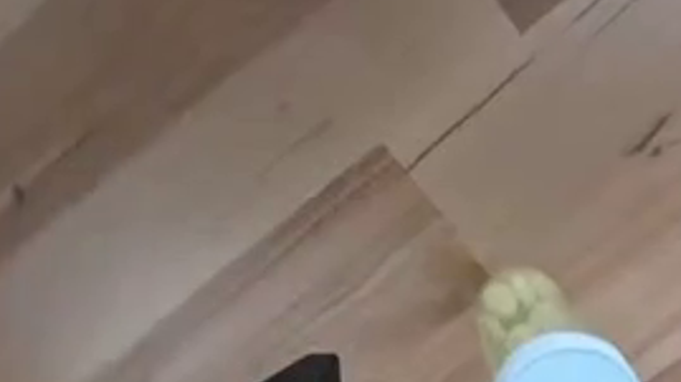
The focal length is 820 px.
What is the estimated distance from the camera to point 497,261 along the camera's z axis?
0.654 ft

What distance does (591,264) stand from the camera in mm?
198

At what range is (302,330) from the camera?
0.205 meters

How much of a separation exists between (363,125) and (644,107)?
68mm

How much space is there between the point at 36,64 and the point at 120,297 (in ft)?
0.184

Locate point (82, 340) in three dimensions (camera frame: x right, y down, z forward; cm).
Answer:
(-6.1, 3.7, 20.9)

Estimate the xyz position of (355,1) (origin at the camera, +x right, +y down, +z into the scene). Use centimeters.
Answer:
(0.4, -4.3, 19.2)

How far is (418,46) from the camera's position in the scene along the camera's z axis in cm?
19.3

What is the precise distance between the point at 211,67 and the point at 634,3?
3.89 inches

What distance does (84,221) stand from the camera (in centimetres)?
20.4

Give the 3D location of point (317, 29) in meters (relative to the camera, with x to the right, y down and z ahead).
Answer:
(-0.004, -0.037, 0.194)

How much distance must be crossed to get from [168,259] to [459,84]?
0.265 feet

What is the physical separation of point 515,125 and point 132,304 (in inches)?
4.00

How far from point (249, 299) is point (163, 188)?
0.033 meters

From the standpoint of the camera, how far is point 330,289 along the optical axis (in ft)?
0.667

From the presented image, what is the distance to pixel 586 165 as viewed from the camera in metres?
0.194

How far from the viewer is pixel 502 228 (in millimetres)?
198

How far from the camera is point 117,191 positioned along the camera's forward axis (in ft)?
0.666
